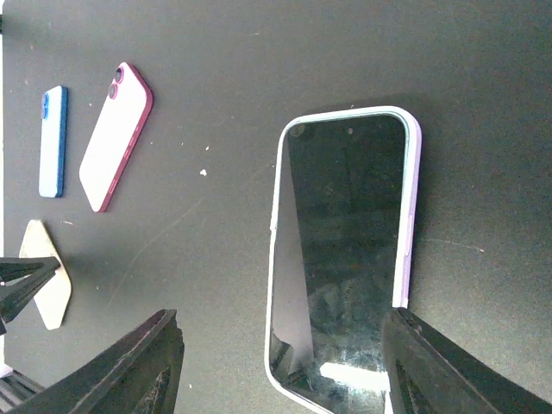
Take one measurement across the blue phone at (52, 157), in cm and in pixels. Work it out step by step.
True span ≈ 14.5 cm
Edges: (51, 197), (54, 87)
Apparent span = √((54 − 51)² + (197 − 87)²) = 110 px
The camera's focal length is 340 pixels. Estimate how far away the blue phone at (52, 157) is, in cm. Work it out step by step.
Depth = focal length × true span ÷ apparent span = 340 × 14.5 ÷ 110 = 44.8 cm
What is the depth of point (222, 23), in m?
0.240
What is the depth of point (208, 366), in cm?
24.2
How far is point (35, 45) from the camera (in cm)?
52.5
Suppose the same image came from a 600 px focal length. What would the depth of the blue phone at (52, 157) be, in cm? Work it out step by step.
Depth = focal length × true span ÷ apparent span = 600 × 14.5 ÷ 110 = 79.1 cm
